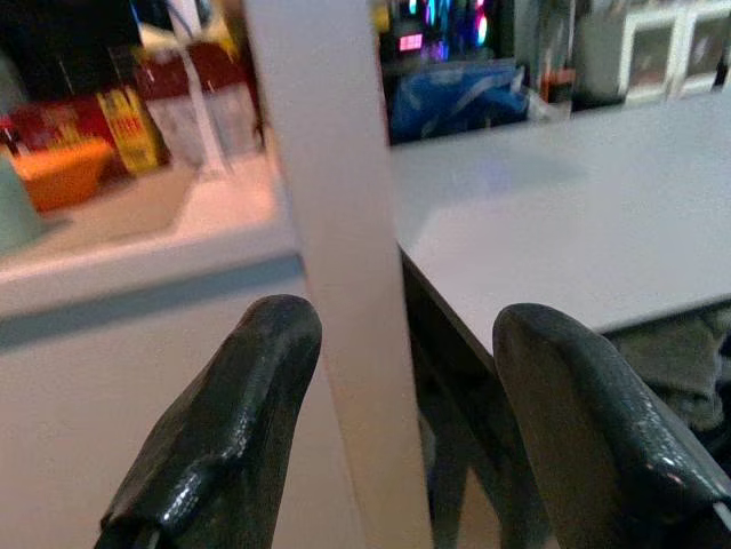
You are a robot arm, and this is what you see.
Between point (259, 236) and point (304, 349), which is further from where the shot was taken?
point (259, 236)
How far does the camera sit from point (356, 246) in meters? Round it. Just the number.
0.42
Point (328, 397) — depth in meters? Round it. Just the number.
0.50
Tell me the distance from the viewpoint to point (314, 231). (in meters) Round it. Just the number.
0.41
